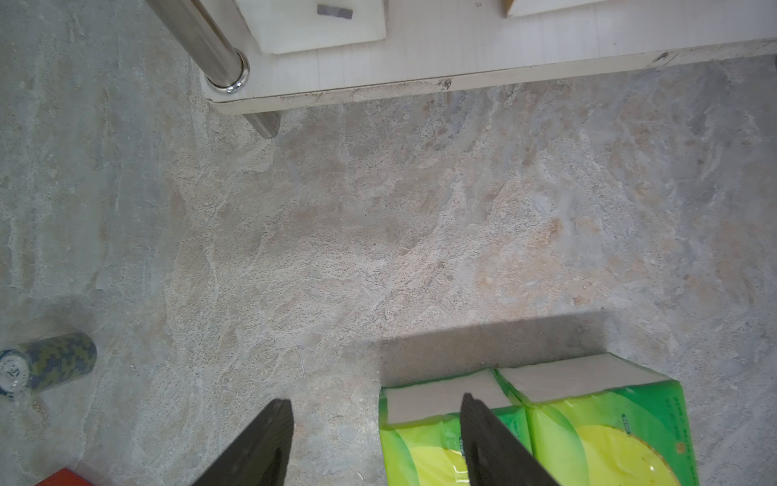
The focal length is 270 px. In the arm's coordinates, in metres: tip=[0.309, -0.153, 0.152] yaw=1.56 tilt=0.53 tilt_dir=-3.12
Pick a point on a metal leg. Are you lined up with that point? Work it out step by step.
Metal leg: at (190, 21)
Where the gripper would land: (381, 328)
Error right in the picture: about -0.096 m
Error up in the picture: about 0.165 m
Picture right, in the arm's axes = (cos(yaw), sin(yaw)) = (cos(1.56), sin(1.56)) = (0.011, 1.000)
Picture up, in the arm's axes = (-sin(yaw), cos(yaw)) = (-1.000, 0.011)
Move = error right * picture right + error up * picture up = -0.096 * (0.011, 1.000) + 0.165 * (-1.000, 0.011) = (-0.166, -0.094) m
Target = tip + move = (0.309, -0.153) + (-0.166, -0.094) = (0.143, -0.247) m
Length of the move = sqrt((-0.166)^2 + (-0.094)^2) = 0.191 m
Lined up (within 0.02 m)? 0.191 >= 0.02, so no
